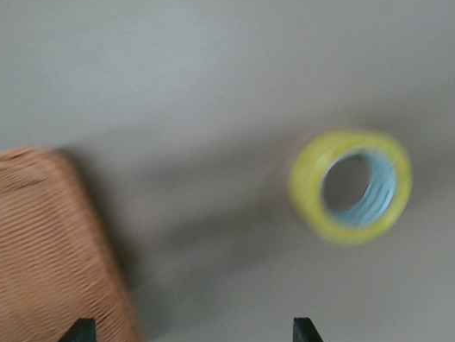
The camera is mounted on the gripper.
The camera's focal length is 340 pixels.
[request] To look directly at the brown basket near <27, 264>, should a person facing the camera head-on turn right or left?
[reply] Right
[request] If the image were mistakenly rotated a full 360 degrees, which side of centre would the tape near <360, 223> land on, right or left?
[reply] Right
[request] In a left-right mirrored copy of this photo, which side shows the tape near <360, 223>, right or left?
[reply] Left
